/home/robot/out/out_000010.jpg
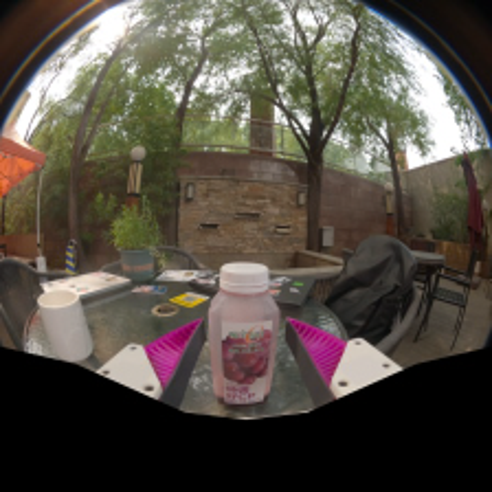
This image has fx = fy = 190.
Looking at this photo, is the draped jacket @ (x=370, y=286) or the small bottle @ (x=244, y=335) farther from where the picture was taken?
draped jacket

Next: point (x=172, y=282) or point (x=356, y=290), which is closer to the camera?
point (x=356, y=290)

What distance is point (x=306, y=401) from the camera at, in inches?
6.1

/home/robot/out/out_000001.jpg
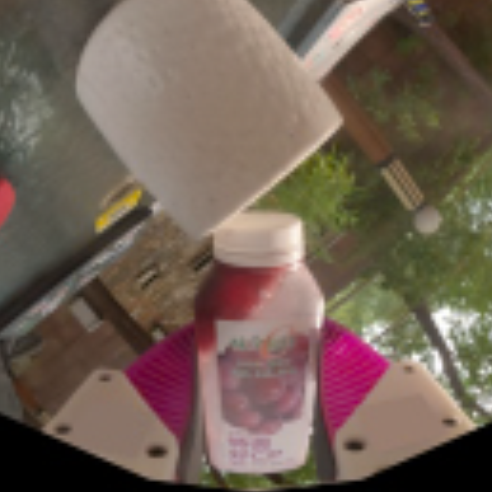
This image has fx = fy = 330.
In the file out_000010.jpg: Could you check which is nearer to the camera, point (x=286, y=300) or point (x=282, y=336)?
point (x=282, y=336)

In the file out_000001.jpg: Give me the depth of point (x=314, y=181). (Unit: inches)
23.7

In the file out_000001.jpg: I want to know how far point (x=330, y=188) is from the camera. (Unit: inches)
24.0

